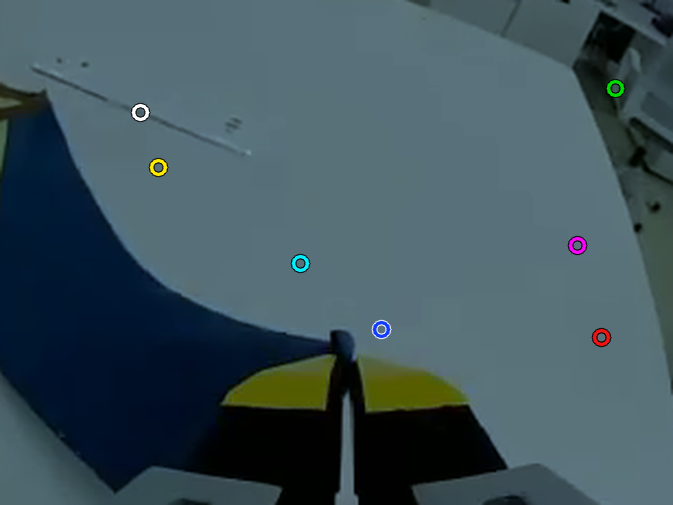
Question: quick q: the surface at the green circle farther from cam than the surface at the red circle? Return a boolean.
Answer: True

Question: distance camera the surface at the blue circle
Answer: 32.9 cm.

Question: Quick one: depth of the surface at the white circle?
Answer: 41.3 cm.

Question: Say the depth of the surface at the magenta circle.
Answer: 44.3 cm.

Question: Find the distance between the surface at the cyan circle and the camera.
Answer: 35.1 cm.

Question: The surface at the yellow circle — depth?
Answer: 37.4 cm.

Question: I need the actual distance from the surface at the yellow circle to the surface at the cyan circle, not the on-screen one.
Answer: 15.0 cm.

